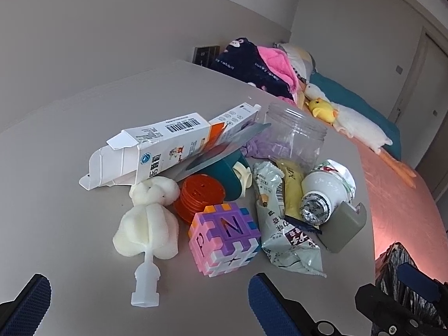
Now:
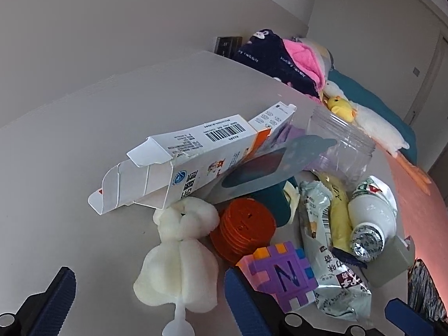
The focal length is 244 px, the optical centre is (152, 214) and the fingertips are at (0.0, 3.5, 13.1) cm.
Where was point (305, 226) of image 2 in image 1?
[258, 199]
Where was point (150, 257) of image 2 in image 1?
[125, 216]
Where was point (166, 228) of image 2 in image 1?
[137, 196]
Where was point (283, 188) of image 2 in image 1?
[233, 166]
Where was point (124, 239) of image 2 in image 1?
[106, 209]
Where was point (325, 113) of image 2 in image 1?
[280, 108]
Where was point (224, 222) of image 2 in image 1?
[182, 192]
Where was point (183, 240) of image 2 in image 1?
[149, 204]
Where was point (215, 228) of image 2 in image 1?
[177, 198]
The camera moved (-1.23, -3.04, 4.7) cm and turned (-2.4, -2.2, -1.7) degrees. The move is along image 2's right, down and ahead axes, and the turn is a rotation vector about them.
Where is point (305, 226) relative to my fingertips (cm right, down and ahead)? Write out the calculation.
In image 1: (258, 199)
Lens distortion: too large to triangulate
Estimated depth ≈ 17.0 cm
Right of the camera ≈ 12.5 cm
Down from the camera ≈ 1.0 cm
Offset = (right, down, depth) - fingertips = (12.5, 1.0, 17.0) - (0.0, 3.5, 13.1) = (12.5, -2.5, 3.9) cm
Between the fingers? no
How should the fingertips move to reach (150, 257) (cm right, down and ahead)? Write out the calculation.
In image 1: (125, 216)
Lens distortion: small
Without the rotation = (125, 216) rotated by (2.4, 2.2, 1.7) degrees = (135, 205)
Disparity in y = 205 - 257 = -52 px
Pixels from centre = 205 - 214 = -9 px
Depth = (focal length × move down - pixels from centre × move ahead) / disparity = (244 × (-3.04) - (-9) × 4.7) / (-52) = (-741.76 - (-42.3)) / (-52) = -699.46 / (-52) = 13.5 cm
Right of the camera = (x - centre x) × depth / focal length = (150 - 152) × 13.5 / 244 = -0.1 cm
Down from the camera = (y - centre y) × depth / focal length = (257 - 214) × 13.5 / 244 = 2.4 cm
Offset = (right, down, depth) - fingertips = (-0.1, 2.4, 13.5) - (0.0, 3.5, 13.1) = (-0.1, -1.1, 0.4) cm
Between the fingers? maybe
